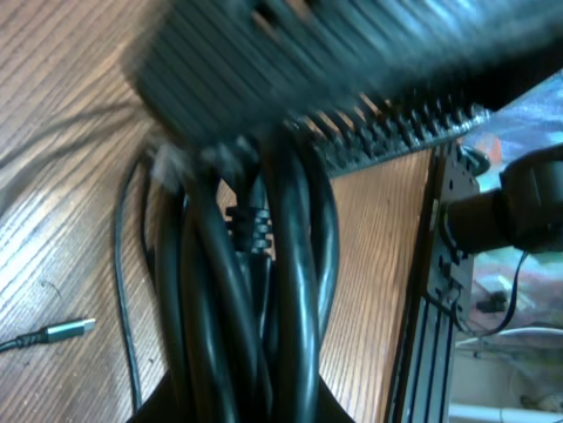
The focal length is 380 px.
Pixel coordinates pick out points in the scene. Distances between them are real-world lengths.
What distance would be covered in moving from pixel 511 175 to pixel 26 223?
1.336 feet

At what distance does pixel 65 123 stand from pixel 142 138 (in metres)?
0.06

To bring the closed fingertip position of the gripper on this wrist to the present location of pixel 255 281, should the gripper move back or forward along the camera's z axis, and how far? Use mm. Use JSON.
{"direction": "back", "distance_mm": 18}

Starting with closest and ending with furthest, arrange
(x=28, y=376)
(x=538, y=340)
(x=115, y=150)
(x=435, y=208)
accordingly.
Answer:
(x=28, y=376) < (x=115, y=150) < (x=435, y=208) < (x=538, y=340)

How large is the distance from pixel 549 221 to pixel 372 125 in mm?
308

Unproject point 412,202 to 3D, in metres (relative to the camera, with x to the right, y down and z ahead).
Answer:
(0.157, -0.011, 0.475)

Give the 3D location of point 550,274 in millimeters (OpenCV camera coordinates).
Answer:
(955, 224, 1424)

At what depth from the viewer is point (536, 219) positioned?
34.8 cm

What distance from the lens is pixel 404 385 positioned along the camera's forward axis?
0.36 meters

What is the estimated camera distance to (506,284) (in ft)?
5.06

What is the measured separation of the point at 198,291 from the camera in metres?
0.07

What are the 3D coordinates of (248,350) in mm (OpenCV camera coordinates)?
(-6, 24, 66)

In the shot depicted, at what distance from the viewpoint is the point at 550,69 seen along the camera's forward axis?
3.86 inches

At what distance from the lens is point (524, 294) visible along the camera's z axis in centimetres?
156.4

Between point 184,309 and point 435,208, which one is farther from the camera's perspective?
point 435,208

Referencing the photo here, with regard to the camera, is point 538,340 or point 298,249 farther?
point 538,340

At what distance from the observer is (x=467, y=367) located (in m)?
1.85

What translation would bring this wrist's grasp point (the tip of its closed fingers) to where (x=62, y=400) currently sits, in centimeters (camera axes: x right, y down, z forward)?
(-12.2, 7.8, 12.1)

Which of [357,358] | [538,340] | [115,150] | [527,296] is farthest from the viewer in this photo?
[527,296]

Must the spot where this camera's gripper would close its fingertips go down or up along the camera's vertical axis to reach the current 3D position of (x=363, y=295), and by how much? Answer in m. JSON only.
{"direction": "down", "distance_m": 0.049}

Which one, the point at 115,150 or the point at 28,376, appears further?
the point at 115,150

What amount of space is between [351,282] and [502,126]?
0.82 metres

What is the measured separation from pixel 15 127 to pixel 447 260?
42.1cm

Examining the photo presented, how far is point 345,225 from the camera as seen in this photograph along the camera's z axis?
397mm

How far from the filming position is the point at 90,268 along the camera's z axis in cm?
24.6

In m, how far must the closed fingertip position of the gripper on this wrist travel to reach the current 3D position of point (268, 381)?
0.03

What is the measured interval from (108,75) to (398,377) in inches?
14.60
